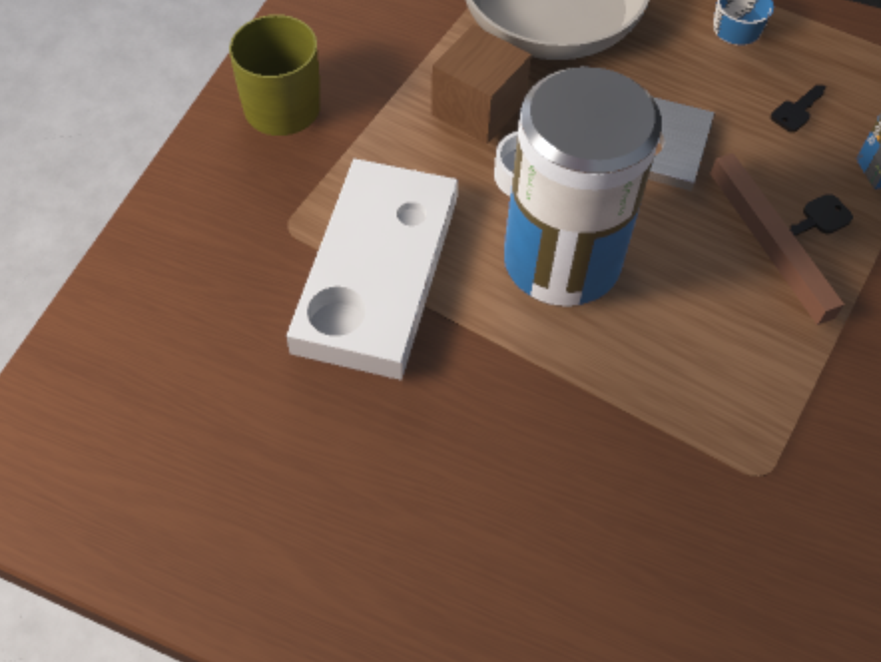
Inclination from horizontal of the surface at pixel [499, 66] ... 1 degree
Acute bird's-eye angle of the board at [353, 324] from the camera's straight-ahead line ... 12 degrees
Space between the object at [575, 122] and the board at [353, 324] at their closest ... 1.4 inches
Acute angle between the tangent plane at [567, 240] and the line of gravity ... 0 degrees
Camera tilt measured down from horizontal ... 59 degrees
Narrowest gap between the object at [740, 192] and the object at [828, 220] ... 0.2 inches
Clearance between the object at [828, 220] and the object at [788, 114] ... 2.0 inches
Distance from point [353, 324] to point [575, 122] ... 6.5 inches
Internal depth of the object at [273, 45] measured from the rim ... 1.9 inches
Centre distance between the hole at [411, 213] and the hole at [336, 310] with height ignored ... 3.0 inches
